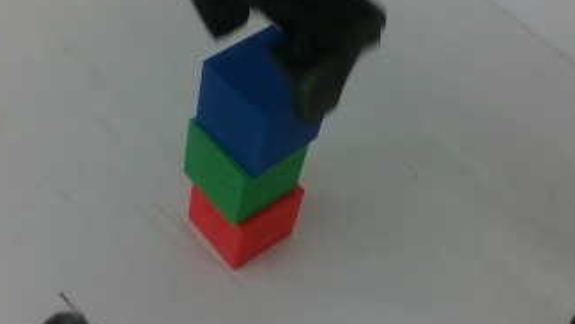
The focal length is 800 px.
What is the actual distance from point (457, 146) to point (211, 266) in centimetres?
22.1

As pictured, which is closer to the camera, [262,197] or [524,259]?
[262,197]

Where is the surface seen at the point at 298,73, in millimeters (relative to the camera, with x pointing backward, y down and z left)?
(-342, -38, -5)

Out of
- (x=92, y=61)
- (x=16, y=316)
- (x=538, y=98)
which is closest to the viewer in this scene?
(x=16, y=316)

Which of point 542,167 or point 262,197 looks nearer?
point 262,197

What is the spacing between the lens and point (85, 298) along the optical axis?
1.569 feet

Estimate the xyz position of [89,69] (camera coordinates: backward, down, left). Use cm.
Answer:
(-59.0, -6.8, 14.7)

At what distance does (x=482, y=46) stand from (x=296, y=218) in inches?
10.68

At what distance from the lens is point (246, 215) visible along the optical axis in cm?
47.2

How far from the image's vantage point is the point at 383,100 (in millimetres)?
629

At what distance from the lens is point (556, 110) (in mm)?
659

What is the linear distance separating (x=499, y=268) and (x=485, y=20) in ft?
0.85

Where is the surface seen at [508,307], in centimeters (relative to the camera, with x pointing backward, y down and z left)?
(-53.2, 9.6, -14.6)

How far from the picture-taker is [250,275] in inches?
20.04

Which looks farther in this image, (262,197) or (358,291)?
(358,291)

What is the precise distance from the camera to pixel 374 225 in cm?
55.3

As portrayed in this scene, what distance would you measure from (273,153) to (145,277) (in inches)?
5.12

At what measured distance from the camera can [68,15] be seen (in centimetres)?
62.0

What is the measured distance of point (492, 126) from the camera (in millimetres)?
635

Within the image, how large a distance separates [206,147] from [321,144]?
0.15 metres

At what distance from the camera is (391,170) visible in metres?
0.59

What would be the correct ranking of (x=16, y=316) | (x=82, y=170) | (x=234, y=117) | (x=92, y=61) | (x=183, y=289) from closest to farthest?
(x=234, y=117)
(x=16, y=316)
(x=183, y=289)
(x=82, y=170)
(x=92, y=61)

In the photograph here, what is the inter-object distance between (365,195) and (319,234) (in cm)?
5.1
